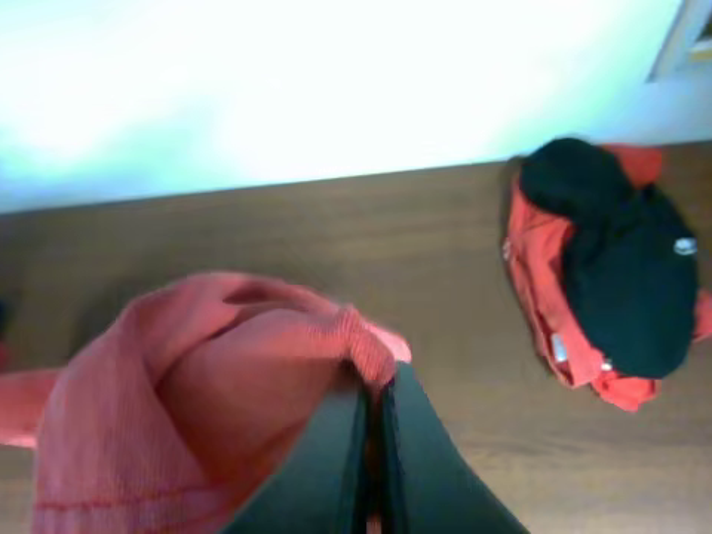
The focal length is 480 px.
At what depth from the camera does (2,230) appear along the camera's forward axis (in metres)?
0.824

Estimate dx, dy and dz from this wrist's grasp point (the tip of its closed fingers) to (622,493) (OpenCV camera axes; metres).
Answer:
(0.284, 0.209, 0.410)

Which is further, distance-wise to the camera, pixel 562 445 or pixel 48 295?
pixel 48 295

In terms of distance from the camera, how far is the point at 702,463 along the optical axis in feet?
1.659

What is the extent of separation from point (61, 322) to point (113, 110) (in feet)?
1.050

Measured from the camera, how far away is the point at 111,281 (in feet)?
2.430

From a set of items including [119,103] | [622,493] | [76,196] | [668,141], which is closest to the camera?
[622,493]

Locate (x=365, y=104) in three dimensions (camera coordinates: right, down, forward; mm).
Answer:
(13, -213, 629)

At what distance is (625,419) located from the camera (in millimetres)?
538

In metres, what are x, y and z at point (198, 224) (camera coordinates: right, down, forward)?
(-0.247, -0.066, 0.764)

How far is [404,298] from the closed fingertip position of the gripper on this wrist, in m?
0.559

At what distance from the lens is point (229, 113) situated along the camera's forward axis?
25.29 inches

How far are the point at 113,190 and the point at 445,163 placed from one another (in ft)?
1.752

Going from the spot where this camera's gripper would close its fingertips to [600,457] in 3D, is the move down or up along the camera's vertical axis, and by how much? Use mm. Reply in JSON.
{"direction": "down", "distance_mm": 178}

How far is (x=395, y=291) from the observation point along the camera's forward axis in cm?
65.9

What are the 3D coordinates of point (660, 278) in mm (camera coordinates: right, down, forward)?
(357, 13, 547)

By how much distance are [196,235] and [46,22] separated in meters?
0.325

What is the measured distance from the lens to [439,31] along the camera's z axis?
533 mm

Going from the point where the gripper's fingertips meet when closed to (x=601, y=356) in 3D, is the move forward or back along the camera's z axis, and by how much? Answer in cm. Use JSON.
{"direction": "forward", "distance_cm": 43.8}

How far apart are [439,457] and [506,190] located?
689 millimetres

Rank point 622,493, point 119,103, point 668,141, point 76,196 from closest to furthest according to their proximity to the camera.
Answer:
point 622,493 → point 119,103 → point 668,141 → point 76,196

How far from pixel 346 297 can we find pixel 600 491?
37.7cm

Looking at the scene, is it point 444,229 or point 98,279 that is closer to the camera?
point 444,229

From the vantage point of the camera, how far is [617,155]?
0.680 metres

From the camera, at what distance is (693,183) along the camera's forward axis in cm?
66.2

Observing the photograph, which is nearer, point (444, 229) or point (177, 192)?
point (444, 229)

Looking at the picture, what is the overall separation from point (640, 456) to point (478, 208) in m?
0.371
